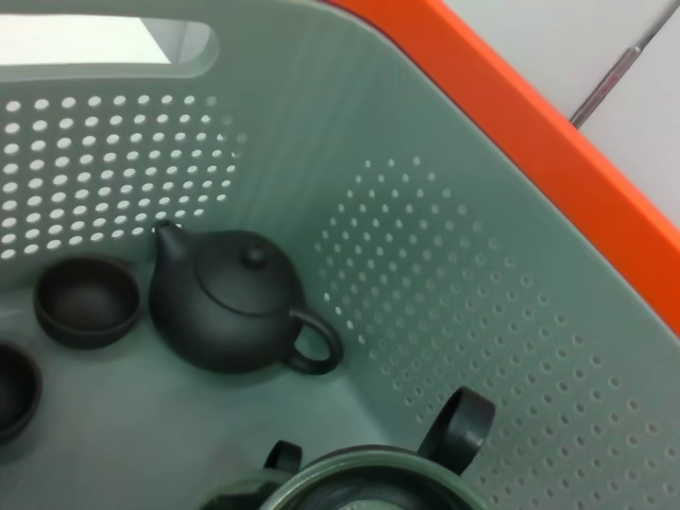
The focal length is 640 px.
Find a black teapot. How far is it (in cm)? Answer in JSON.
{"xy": [227, 307], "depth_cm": 31.2}
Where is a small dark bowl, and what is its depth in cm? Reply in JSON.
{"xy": [86, 300], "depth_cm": 31.9}
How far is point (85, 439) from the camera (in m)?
0.289
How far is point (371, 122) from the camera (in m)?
0.300
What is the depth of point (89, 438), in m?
0.290
